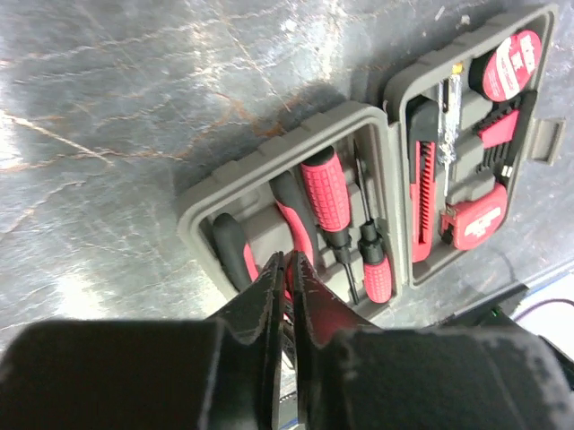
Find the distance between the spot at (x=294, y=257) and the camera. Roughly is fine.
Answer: 14 centimeters.
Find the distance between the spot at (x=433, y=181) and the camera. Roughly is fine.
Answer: 25 centimeters.
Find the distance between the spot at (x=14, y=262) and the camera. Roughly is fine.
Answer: 16 centimeters.
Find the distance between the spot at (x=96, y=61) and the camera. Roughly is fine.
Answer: 13 centimeters.
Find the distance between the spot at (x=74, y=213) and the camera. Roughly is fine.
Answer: 16 centimeters.
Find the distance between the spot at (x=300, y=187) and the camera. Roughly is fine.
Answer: 20 centimeters.
